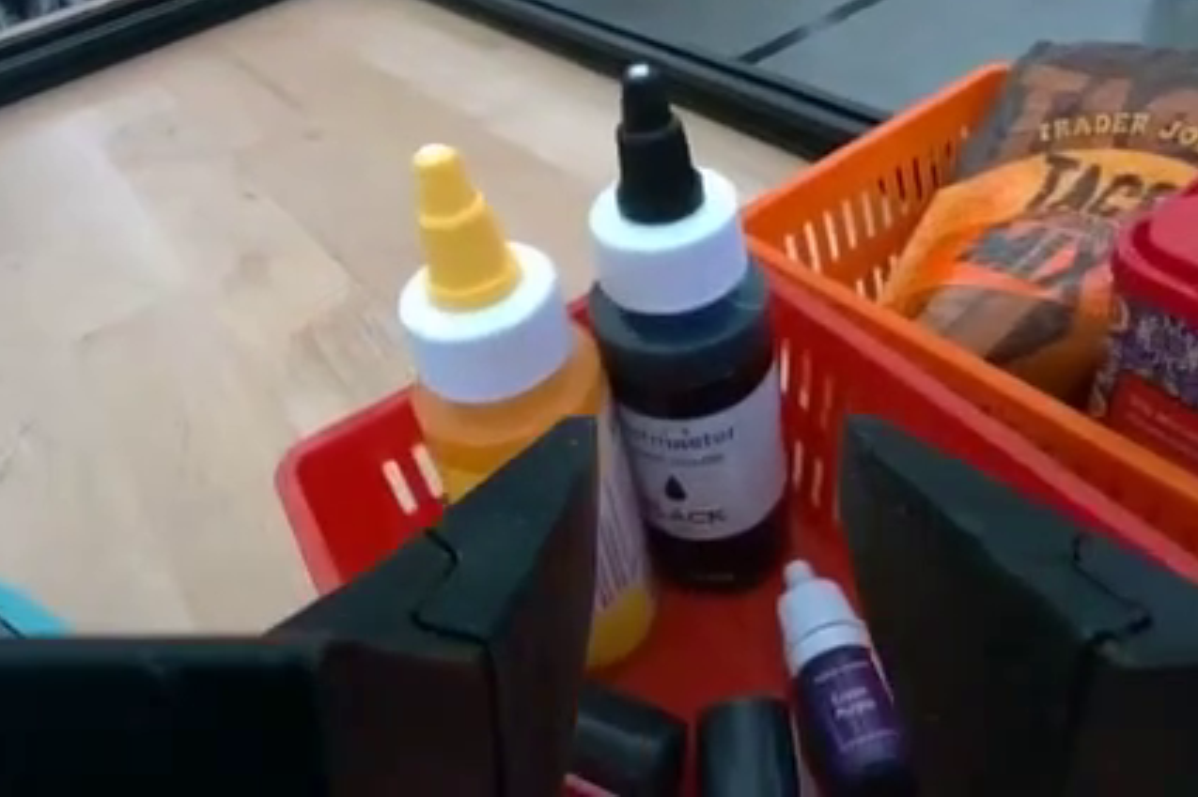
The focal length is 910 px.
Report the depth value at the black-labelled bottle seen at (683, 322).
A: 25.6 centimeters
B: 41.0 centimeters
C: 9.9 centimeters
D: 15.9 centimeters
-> D
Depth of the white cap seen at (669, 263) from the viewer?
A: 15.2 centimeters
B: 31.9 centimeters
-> A
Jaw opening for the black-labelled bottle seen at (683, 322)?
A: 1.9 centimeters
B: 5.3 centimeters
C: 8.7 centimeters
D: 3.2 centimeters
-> D
